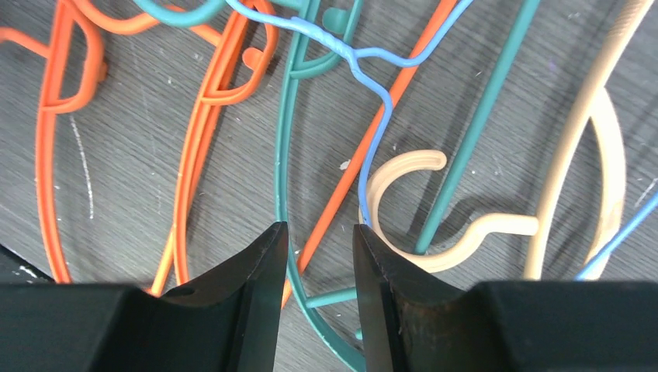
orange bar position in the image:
(345,184)
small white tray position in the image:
No small white tray visible.
